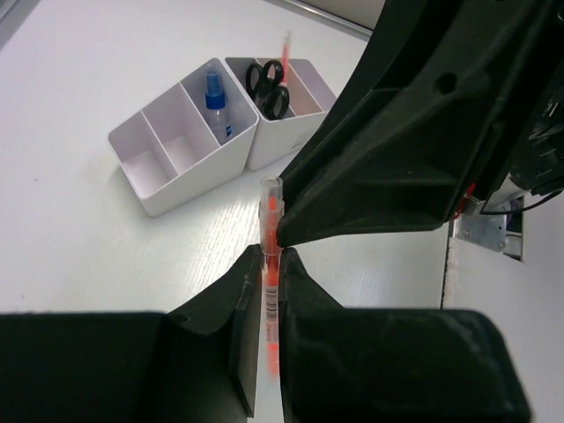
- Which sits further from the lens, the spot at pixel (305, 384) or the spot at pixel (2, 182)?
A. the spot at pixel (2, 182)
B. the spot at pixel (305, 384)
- A
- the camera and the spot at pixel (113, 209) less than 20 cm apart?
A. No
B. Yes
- A
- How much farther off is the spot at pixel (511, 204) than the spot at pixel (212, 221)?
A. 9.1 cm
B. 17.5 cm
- A
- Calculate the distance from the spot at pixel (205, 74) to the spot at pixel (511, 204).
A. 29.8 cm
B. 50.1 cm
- B
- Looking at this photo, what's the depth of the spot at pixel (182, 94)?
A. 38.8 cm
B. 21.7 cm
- A
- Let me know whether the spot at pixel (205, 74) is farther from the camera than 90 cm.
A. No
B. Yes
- A
